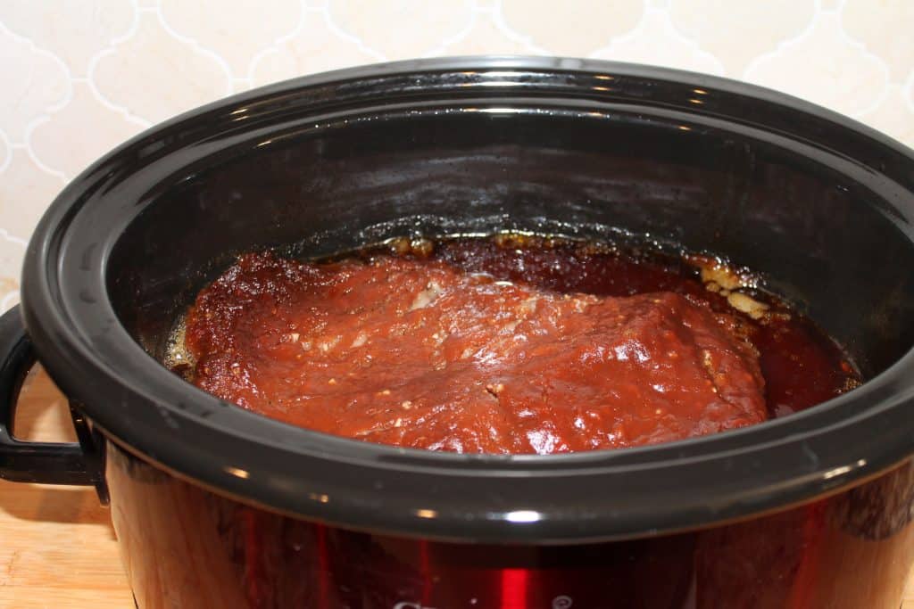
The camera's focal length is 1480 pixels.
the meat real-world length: 21.0 cm
